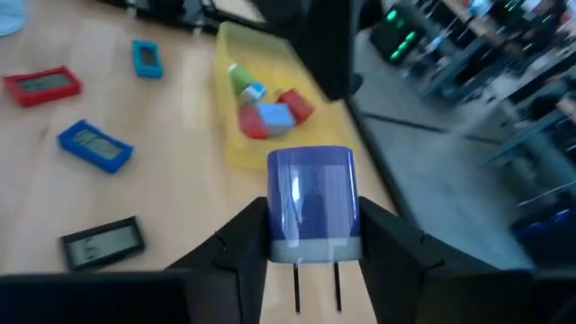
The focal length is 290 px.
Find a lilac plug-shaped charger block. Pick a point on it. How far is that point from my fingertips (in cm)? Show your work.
Where the fingertips would meet: at (315, 210), depth ≈ 10.9 cm
Lilac plug-shaped charger block: at (312, 193), depth ≈ 8.6 cm
Ahead = object depth - fingertip depth = 8.6 - 10.9 = -2.3 cm
Right of the fingertips ≈ -0.3 cm
Down from the fingertips ≈ -0.9 cm
Total distance = √(ahead² + right² + down²) = √((-2.3)² + (-0.3)² + (-0.9)²) = 2.5 cm
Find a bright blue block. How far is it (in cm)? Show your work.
Position in the image: (274, 112)
Edges: (270, 103), (283, 132)
Size in pixels = √((283 - 270)² + (132 - 103)²) = 32 px
Physical size ≈ 4.9 cm
Depth = focal length · physical size / size in pixels = 290 · 4.9 / 32 = 44.4 cm
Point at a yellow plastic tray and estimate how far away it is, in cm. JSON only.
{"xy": [247, 46], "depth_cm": 53.1}
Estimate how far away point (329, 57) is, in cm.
12.6
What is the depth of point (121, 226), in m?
0.275
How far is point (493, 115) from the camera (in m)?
3.993
